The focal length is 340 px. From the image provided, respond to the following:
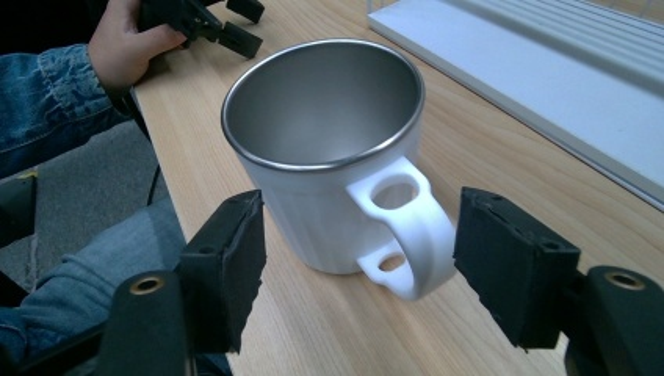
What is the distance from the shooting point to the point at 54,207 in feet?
3.916

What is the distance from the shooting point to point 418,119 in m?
0.140

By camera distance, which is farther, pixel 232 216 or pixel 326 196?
pixel 326 196

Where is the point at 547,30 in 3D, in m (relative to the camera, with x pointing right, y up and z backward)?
(0.187, 0.136, -0.292)

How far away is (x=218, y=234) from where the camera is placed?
7.4 centimetres

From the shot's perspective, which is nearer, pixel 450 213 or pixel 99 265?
pixel 450 213

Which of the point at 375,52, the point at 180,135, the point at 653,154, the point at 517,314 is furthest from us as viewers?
the point at 180,135

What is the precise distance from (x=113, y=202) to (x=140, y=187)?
0.323ft

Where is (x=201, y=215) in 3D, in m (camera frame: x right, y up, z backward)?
(-0.093, -0.020, -0.243)

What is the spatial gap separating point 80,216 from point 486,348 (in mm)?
1351

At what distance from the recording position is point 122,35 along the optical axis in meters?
0.333

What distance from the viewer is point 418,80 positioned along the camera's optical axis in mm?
148

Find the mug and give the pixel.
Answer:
(329, 148)

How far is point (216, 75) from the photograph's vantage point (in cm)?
35.1

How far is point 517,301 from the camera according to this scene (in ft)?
0.238

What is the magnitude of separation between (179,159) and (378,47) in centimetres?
19.5

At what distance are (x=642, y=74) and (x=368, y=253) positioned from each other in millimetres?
245

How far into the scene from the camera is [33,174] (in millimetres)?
1304
